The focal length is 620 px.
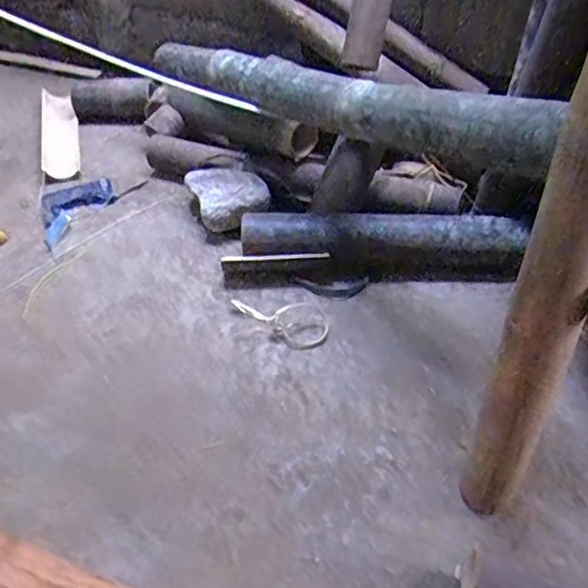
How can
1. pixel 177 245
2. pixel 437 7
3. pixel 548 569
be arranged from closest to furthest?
pixel 548 569 < pixel 177 245 < pixel 437 7

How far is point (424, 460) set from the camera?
0.701m

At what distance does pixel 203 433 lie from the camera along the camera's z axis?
733 millimetres

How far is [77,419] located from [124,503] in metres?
0.140

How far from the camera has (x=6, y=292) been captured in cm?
90.2

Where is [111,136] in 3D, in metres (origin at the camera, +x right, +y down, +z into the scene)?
(-0.342, -0.295, 1.160)

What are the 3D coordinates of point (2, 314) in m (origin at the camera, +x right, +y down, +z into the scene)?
(-0.410, 0.029, 0.869)

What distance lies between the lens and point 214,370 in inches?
31.74

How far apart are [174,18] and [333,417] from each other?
0.831 meters

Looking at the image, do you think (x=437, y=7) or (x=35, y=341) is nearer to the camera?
(x=35, y=341)

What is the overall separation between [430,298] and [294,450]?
307mm

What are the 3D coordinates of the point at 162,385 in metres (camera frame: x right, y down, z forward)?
(-0.168, 0.118, 0.792)

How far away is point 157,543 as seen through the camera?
647mm

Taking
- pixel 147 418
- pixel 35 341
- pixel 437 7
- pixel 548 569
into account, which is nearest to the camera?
pixel 548 569

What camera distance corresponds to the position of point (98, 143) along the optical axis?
1.136 meters

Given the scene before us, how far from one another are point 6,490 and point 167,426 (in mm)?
188

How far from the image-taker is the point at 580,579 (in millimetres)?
606

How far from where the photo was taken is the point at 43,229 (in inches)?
38.95

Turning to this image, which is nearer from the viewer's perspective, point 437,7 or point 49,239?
point 49,239

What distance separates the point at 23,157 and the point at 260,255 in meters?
0.540

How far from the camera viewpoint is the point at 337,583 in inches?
24.27

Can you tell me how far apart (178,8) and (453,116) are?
758 millimetres

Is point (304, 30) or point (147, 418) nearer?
point (147, 418)
